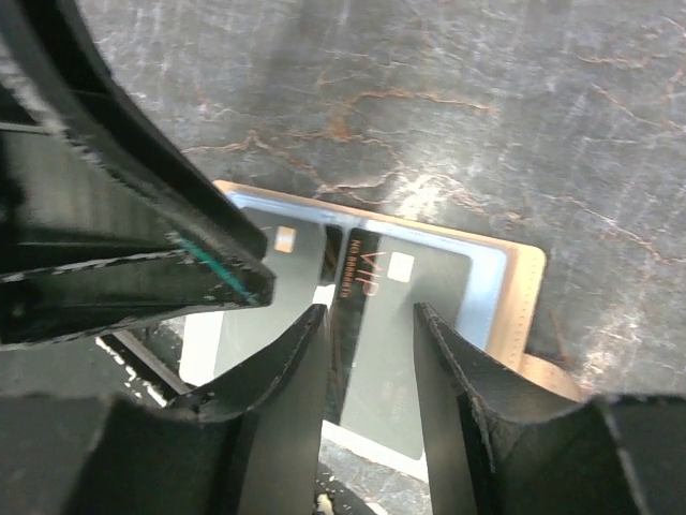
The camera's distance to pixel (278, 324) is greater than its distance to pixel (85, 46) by 7 centimetres.
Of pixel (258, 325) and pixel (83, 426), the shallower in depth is pixel (83, 426).
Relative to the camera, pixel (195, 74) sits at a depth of 24 centimetres.
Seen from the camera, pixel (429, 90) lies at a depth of 19 centimetres.
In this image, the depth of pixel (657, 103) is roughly 16 centimetres.
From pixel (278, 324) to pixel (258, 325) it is 1 centimetre.
